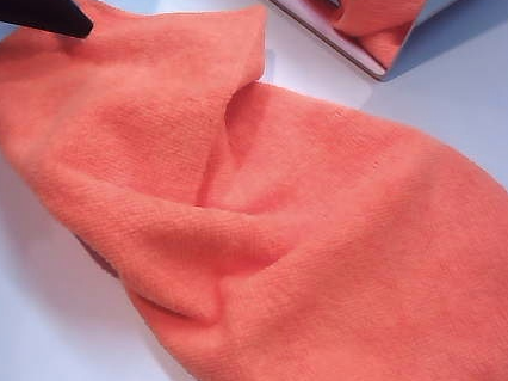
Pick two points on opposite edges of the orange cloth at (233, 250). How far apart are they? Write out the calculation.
Real span ≈ 14.6 cm
Opposite edges: (148, 323), (388, 121)
Span in pixels = √((388 - 148)² + (323 - 121)²) = 314 px
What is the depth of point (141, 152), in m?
0.215
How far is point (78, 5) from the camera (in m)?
0.277
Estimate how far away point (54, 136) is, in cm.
22.5
